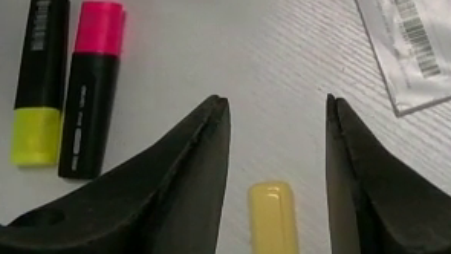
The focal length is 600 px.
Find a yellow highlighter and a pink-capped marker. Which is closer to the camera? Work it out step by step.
Yellow highlighter: pixel (272, 198), depth ≈ 31.6 cm
Pink-capped marker: pixel (95, 60), depth ≈ 35.0 cm
Compare the depths: 31.6 < 35.0
Closer: yellow highlighter
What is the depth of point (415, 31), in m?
0.34
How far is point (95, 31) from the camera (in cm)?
35.4
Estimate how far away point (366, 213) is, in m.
0.08
